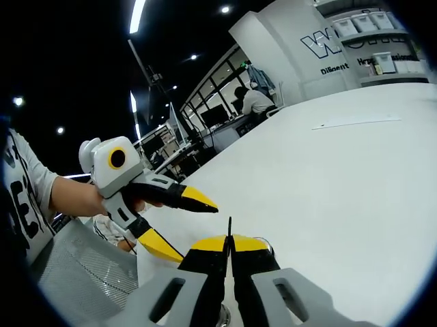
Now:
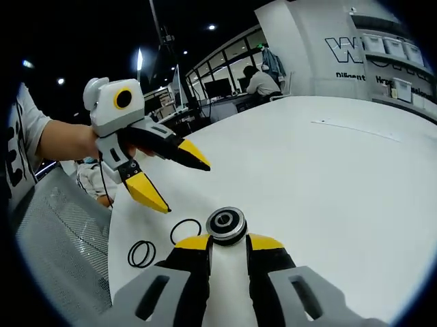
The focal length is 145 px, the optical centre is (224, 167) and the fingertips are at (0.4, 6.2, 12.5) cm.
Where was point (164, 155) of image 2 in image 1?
[171, 205]
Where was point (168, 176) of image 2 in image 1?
[182, 219]
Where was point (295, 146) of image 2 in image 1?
[301, 160]
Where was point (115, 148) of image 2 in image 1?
[121, 207]
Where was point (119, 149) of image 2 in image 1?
[125, 208]
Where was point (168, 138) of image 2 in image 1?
[170, 188]
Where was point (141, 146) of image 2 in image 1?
[147, 199]
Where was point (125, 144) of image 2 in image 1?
[131, 199]
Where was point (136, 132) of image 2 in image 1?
[138, 187]
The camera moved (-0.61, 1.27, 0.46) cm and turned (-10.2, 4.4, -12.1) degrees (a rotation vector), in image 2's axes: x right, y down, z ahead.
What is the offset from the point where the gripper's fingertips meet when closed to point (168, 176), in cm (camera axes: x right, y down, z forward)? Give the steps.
Match in image 1: (182, 219)
Lens distortion: small
Without the rotation = (182, 219) rotated by (10.2, -4.4, 12.1) degrees = (164, 182)
Disparity in y = 182 - 176 = 6 px, too small to triangulate
Depth ≈ 32.5 cm
Right of the camera ≈ -13.3 cm
Down from the camera ≈ 2.1 cm
Offset = (right, down, depth) - fingertips = (-13.3, 2.1, 32.5) - (0.4, 6.2, 12.5) = (-13.7, -4.1, 20.0) cm
Between the fingers? no
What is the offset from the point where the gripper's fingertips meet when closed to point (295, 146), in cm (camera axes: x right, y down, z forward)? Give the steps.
Match in image 1: (301, 160)
Lens distortion: small
Without the rotation = (301, 160) rotated by (10.2, -4.4, 12.1) degrees = (291, 150)
Disparity in x = 291 - 295 = -4 px, too small to triangulate
Depth ≈ 26.7 cm
Right of the camera ≈ 14.2 cm
Down from the camera ≈ -4.2 cm
Offset = (right, down, depth) - fingertips = (14.2, -4.2, 26.7) - (0.4, 6.2, 12.5) = (13.8, -10.4, 14.2) cm
Between the fingers? no
